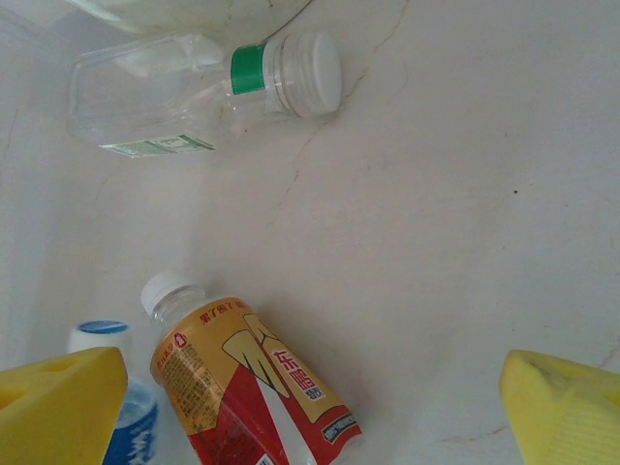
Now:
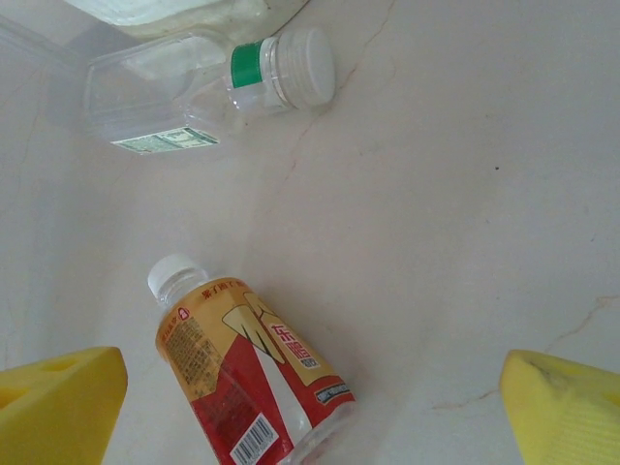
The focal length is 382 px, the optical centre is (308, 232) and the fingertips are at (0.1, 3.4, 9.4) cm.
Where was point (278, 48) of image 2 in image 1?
[283, 54]
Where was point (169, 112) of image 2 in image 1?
[163, 118]
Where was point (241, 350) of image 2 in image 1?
[243, 382]
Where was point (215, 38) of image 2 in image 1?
[212, 36]
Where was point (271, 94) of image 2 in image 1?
[274, 101]
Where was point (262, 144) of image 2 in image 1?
[261, 151]
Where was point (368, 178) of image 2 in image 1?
[376, 194]
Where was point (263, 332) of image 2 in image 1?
[265, 361]
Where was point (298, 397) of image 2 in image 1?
[304, 436]
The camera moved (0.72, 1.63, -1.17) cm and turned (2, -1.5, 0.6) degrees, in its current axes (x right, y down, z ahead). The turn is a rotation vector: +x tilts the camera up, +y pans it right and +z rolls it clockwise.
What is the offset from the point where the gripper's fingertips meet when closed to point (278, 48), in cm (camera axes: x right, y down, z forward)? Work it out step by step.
Same point in image 1: (283, 54)
Lens distortion: small
Without the rotation = (283, 54) rotated by (-2, 1.5, -0.6) degrees = (292, 70)
Parallax in y = 70 − 48 = 22 px
Pixels from centre = 70 − 232 = -162 px
Depth = (focal length × move down − pixels from centre × move ahead) ÷ parallax = (382 × 1.63 − (-162) × (-1.17)) ÷ 22 = (622.66 − 189.54) ÷ 22 = 433.12 ÷ 22 = 19.7 cm
Right of the camera = (x − centre x) × depth ÷ focal length = (278 − 308) × 19.7 ÷ 382 = -1.5 cm
Down from the camera = (y − centre y) × depth ÷ focal length = (48 − 232) × 19.7 ÷ 382 = -9.5 cm
From the fingertips = (right, down, depth) − fingertips = (-1.5, -9.5, 19.7) − (0.1, 3.4, 9.4) = (-1.6, -12.9, 10.3) cm
If I closed now, would that point be between the fingertips? no
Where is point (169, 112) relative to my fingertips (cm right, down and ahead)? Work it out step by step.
Same point in image 1: (163, 118)
Lens distortion: small
Without the rotation = (163, 118) rotated by (-2, 1.5, -0.6) degrees = (175, 135)
Parallax in y = 135 − 112 = 23 px
Pixels from centre = 135 − 232 = -97 px
Depth = (focal length × move down − pixels from centre × move ahead) ÷ parallax = (382 × 1.63 − (-97) × (-1.17)) ÷ 23 = (622.66 − 113.49) ÷ 23 = 509.17 ÷ 23 = 22.1 cm
Right of the camera = (x − centre x) × depth ÷ focal length = (169 − 308) × 22.1 ÷ 382 = -8.0 cm
Down from the camera = (y − centre y) × depth ÷ focal length = (112 − 232) × 22.1 ÷ 382 = -6.9 cm
From the fingertips = (right, down, depth) − fingertips = (-8.0, -6.9, 22.1) − (0.1, 3.4, 9.4) = (-8.1, -10.3, 12.7) cm
If I closed now, would that point be between the fingertips? no
